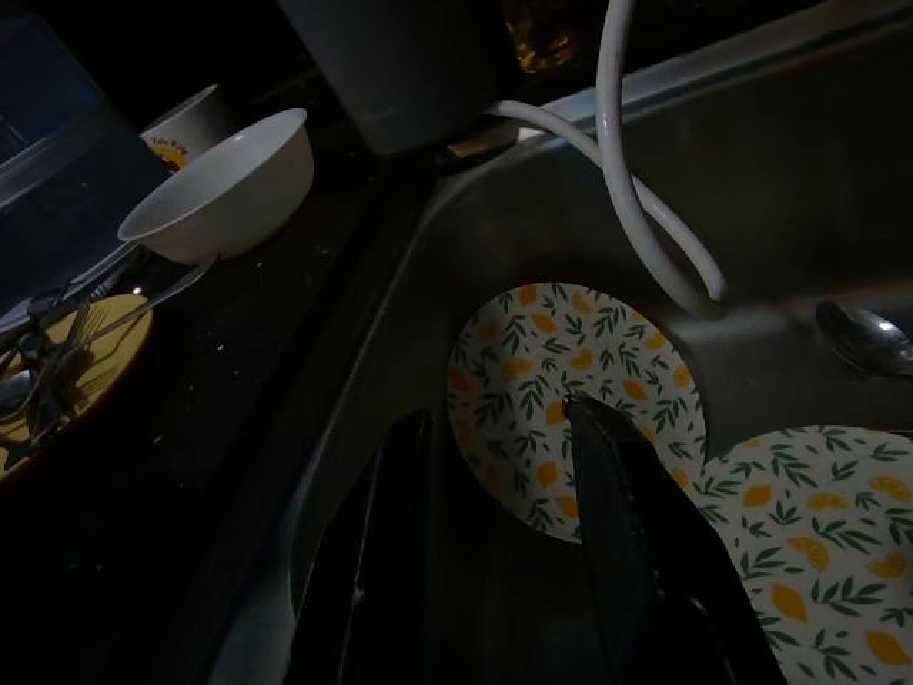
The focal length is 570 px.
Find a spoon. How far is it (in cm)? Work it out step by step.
Position in the image: (870, 343)
Edge pixels: (853, 365), (878, 315)
Apparent size = √((878 − 853)² + (365 − 315)²) = 56 px
Real size ≈ 3.5 cm
Depth = focal length × real size / apparent size = 570 × 3.5 / 56 = 35.6 cm
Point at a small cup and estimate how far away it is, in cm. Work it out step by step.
Position in the image: (197, 124)
Edge pixels: (156, 152), (224, 106)
Apparent size = √((224 − 156)² + (152 − 106)²) = 82 px
Real size ≈ 7.2 cm
Depth = focal length × real size / apparent size = 570 × 7.2 / 82 = 50.0 cm
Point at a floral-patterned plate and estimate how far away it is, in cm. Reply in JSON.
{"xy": [544, 341], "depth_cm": 39.8}
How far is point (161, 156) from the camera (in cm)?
50.4
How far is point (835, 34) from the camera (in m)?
0.309
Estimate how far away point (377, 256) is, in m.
0.340
